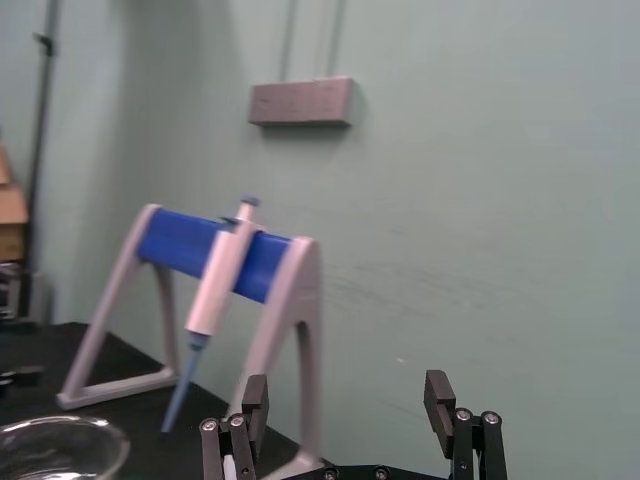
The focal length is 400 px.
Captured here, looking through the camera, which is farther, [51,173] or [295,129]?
[51,173]

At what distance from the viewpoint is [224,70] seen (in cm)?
100.1

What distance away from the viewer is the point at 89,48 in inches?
54.99

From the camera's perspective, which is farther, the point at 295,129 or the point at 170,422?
the point at 295,129

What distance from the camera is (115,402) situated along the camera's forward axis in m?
0.525

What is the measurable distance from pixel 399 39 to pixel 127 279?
632 mm

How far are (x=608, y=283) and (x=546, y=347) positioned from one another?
12.6cm

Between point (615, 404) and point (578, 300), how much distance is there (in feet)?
0.482

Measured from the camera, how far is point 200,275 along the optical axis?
17.21 inches

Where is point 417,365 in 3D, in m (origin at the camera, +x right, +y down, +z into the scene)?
(0.167, 0.213, 0.701)

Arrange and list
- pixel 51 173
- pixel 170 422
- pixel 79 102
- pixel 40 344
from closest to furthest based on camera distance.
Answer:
1. pixel 170 422
2. pixel 40 344
3. pixel 79 102
4. pixel 51 173

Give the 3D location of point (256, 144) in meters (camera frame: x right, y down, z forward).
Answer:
(-0.160, -0.241, 0.931)

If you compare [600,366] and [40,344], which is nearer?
[600,366]

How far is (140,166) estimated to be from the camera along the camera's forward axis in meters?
1.199

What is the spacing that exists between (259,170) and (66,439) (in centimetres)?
72.1

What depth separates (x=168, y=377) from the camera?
23.58 inches

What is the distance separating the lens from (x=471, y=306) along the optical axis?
0.654 metres

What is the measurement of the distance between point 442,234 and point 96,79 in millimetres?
1335

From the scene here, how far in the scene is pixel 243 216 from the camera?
1.313 feet

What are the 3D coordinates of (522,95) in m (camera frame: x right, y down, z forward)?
(0.316, -0.241, 0.622)

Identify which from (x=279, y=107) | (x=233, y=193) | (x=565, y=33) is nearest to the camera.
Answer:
(x=565, y=33)

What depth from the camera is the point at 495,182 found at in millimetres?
640

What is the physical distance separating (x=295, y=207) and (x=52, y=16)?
0.807 meters
